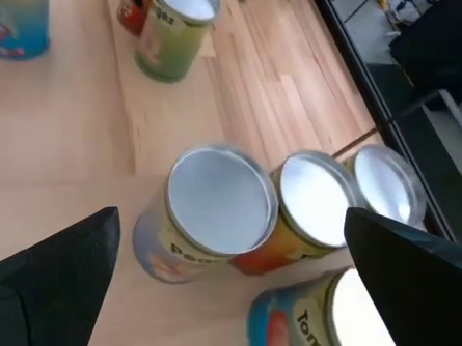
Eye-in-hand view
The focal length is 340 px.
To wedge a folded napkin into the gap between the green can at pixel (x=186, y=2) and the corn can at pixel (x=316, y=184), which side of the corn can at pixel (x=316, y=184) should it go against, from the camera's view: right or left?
left
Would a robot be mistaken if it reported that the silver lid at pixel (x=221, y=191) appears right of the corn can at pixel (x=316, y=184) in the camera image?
yes
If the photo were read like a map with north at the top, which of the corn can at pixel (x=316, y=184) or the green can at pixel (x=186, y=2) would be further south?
the corn can
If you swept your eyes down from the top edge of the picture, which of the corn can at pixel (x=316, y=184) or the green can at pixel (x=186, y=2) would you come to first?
the green can
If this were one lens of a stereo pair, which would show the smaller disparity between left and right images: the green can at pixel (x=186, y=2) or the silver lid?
the green can
